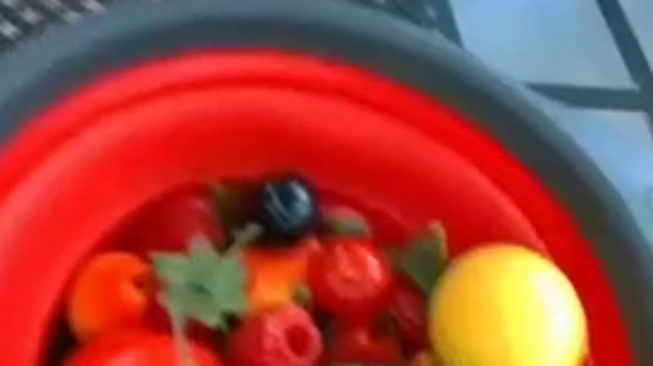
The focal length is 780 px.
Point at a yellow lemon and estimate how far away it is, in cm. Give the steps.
Location: (505, 309)
Endpoints: (436, 283), (582, 356)
Size in the image = √((582 − 436)² + (356 − 283)²) = 163 px
Actual size ≈ 4.4 cm
Distance from the camera = focal length × actual size / size in the image = 780 × 4.4 / 163 = 21.1 cm
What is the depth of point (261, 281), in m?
0.22
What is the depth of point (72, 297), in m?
0.23
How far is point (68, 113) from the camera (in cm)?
20.9
